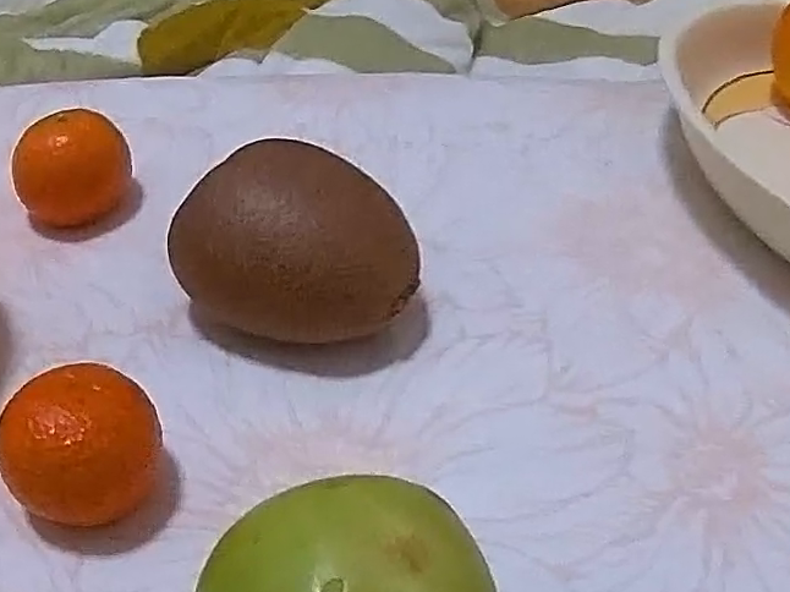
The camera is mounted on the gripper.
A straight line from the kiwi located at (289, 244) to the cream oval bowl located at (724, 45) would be eight inches long.
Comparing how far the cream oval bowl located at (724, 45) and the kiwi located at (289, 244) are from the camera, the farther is the cream oval bowl.
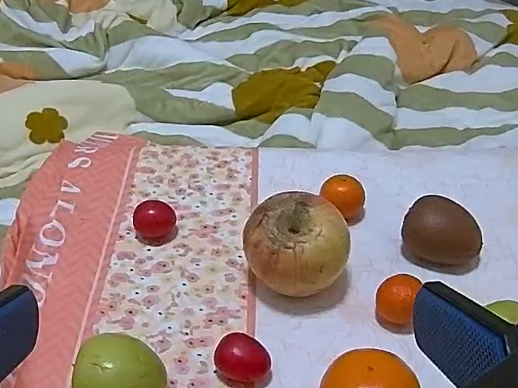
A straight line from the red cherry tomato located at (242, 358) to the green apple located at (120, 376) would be three inches long.
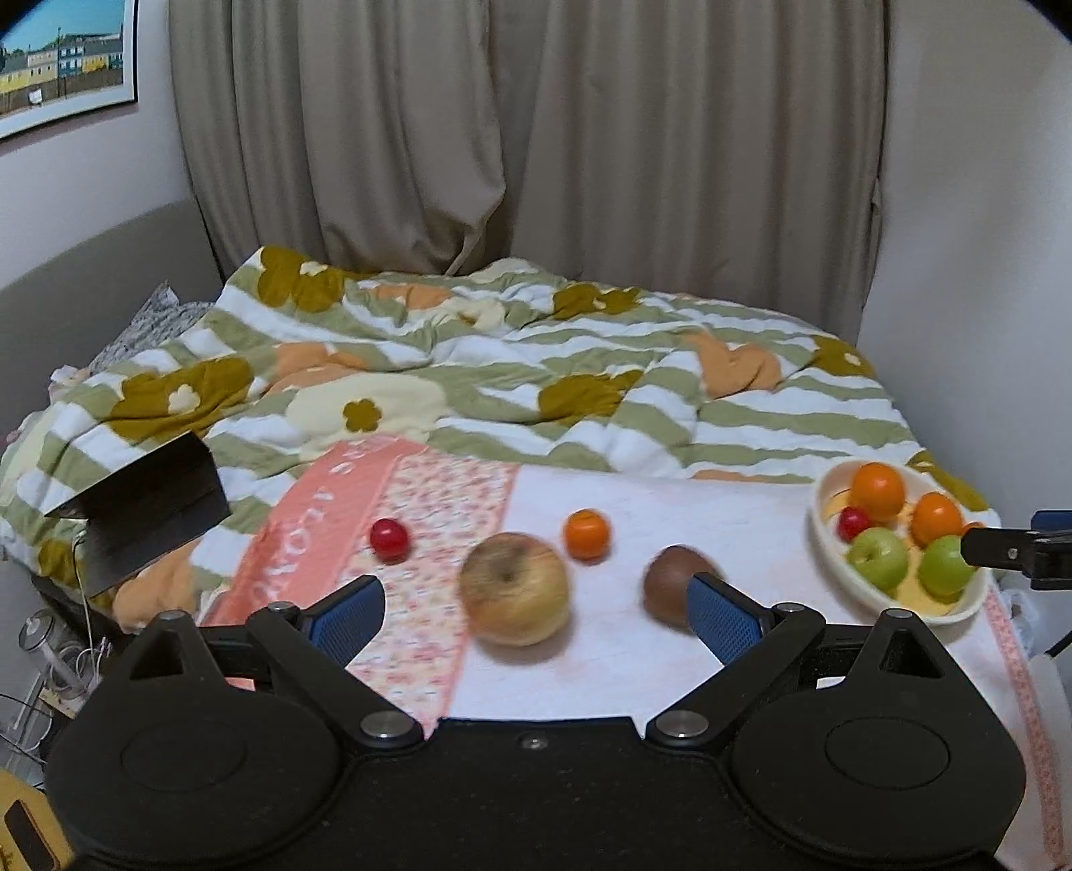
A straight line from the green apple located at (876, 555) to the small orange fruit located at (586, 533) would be nine inches long.
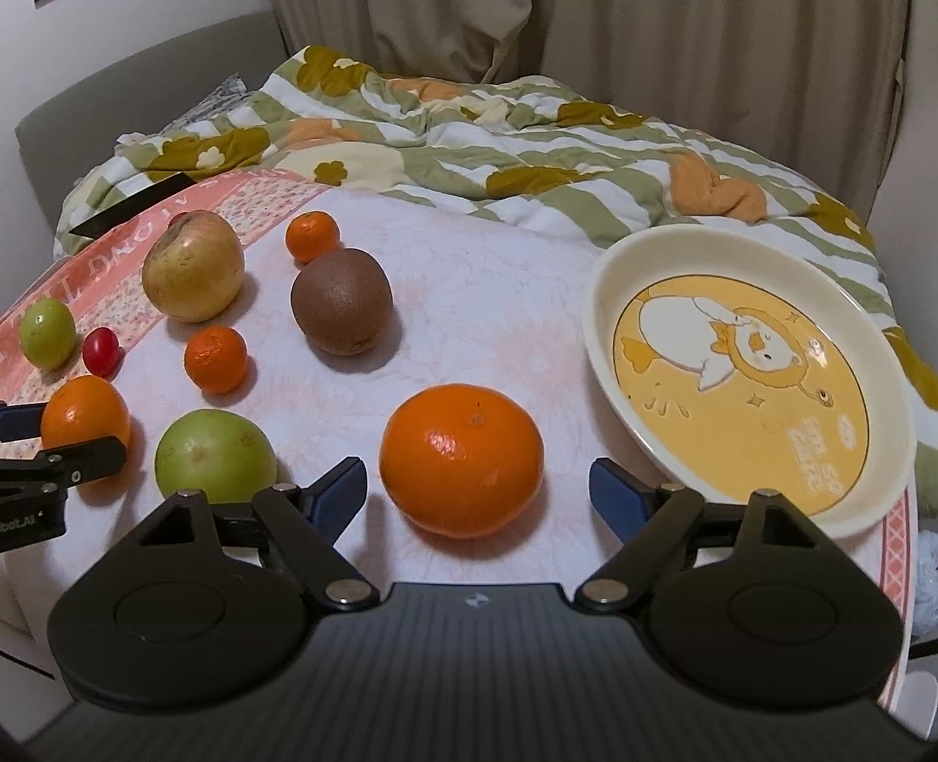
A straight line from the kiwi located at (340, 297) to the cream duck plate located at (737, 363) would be eight inches long.
